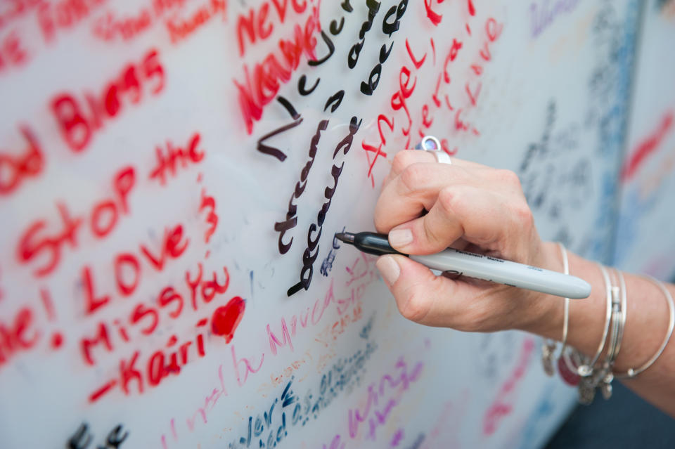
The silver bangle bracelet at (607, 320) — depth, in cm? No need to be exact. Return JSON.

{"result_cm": 44}

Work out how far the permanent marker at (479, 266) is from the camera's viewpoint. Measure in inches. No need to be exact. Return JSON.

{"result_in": 14}

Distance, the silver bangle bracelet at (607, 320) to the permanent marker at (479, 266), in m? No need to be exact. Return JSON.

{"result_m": 0.13}

